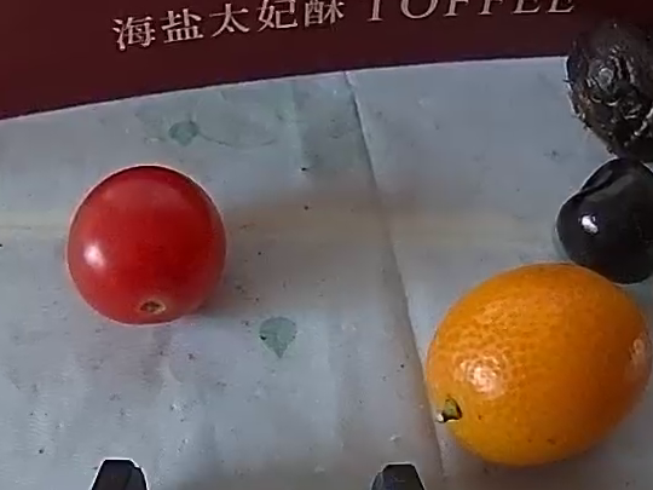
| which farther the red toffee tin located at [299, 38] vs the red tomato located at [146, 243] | red toffee tin |
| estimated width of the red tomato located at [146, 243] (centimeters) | 3.0 |
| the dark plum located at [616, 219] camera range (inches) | 5.5 |
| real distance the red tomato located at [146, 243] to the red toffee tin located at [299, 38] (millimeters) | 77 |
